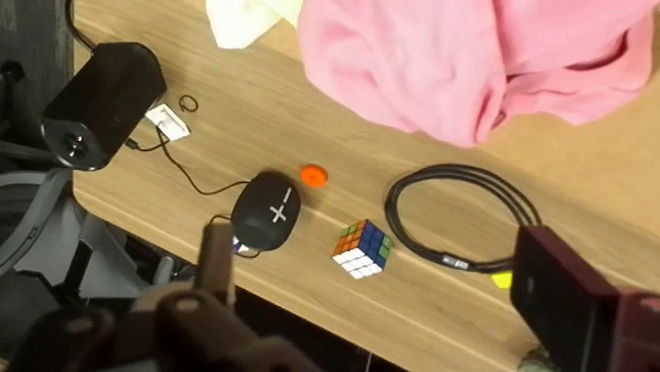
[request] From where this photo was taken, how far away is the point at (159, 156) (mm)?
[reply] 1089 mm.
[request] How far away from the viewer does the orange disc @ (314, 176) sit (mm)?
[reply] 980 mm.
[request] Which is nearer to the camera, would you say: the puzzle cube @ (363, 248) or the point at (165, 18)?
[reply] The point at (165, 18).
